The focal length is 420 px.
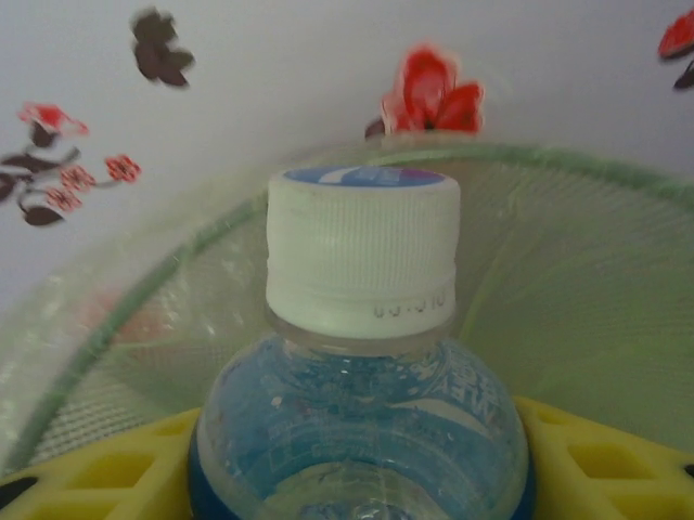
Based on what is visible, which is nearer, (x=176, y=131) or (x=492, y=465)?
(x=492, y=465)

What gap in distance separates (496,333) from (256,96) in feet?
0.664

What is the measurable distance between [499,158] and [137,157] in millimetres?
232

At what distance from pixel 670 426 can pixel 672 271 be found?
76 mm

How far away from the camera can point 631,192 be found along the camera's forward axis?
0.146m

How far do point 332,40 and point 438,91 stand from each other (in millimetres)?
77

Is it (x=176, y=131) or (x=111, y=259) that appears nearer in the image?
(x=111, y=259)

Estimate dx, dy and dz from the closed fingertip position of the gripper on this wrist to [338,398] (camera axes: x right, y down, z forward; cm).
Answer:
(-0.4, -1.4, -2.3)

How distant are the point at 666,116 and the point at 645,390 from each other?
24.1 centimetres

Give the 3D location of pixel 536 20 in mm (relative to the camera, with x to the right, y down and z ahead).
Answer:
(112, -145, 252)

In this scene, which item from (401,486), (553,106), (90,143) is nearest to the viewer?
(401,486)

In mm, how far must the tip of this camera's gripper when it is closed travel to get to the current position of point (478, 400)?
30

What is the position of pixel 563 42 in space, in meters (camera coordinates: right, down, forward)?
(0.135, -0.138, 0.264)

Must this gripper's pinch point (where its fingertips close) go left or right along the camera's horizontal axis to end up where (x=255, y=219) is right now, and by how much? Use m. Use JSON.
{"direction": "left", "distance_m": 0.045}

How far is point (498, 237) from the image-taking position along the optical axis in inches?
7.68

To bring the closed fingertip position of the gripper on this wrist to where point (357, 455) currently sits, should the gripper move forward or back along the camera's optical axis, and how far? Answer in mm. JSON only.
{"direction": "back", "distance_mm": 28}

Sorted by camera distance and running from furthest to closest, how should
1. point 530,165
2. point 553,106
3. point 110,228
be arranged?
point 110,228 > point 553,106 > point 530,165

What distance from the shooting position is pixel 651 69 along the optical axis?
28.6 centimetres

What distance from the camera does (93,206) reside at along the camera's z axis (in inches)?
11.90

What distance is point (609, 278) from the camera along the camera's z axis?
6.73 inches

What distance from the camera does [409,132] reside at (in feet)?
0.964

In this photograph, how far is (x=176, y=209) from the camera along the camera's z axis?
31.4 centimetres

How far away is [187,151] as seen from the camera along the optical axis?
0.282 meters

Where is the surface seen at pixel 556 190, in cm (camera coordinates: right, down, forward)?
(8.1, -2.8, 16.5)

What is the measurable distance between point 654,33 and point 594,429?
0.302m

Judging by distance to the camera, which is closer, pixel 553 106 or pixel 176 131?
pixel 176 131

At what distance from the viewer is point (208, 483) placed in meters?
0.068
